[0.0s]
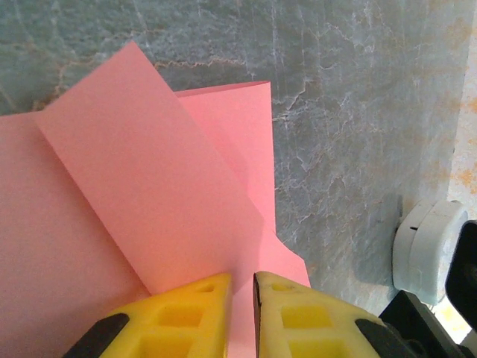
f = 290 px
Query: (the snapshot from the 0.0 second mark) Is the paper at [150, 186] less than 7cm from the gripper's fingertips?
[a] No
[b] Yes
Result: b
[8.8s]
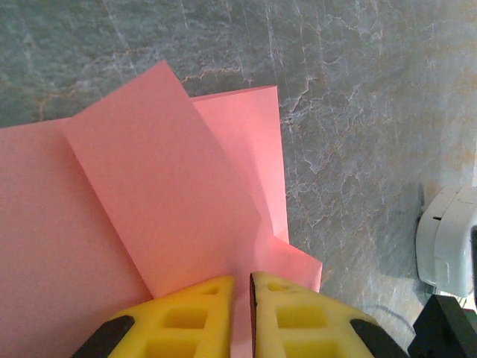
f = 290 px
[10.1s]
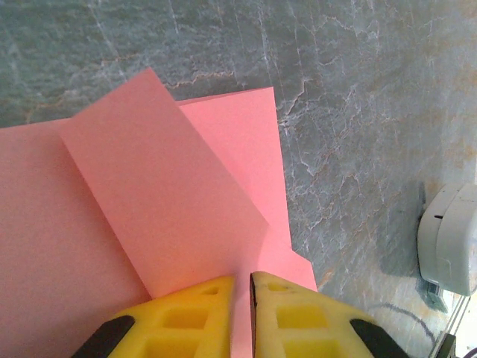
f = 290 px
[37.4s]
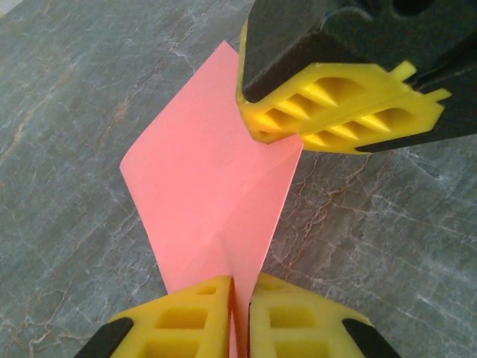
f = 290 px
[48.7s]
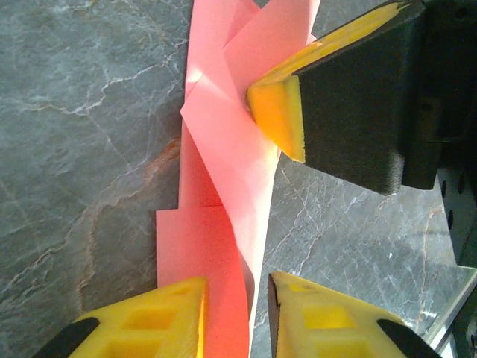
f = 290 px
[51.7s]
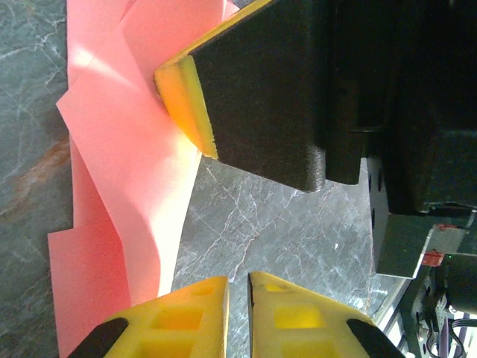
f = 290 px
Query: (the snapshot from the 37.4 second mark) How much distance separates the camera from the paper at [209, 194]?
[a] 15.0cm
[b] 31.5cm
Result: a
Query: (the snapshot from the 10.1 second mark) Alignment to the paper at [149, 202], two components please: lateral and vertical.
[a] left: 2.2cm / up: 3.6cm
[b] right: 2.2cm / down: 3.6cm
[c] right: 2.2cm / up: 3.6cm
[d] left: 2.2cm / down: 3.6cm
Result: a
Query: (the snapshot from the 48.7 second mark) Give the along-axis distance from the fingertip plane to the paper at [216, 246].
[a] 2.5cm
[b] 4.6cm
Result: a
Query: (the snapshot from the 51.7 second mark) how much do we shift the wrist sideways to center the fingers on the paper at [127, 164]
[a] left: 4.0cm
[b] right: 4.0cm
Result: a
